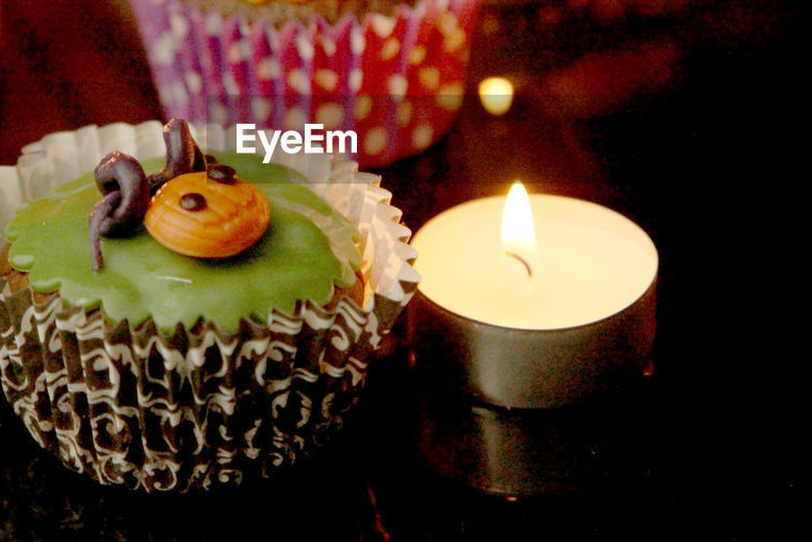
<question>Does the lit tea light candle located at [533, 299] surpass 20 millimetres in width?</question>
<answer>Yes</answer>
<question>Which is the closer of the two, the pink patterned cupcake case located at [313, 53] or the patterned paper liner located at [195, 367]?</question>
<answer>The patterned paper liner</answer>
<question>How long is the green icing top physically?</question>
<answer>50 millimetres</answer>
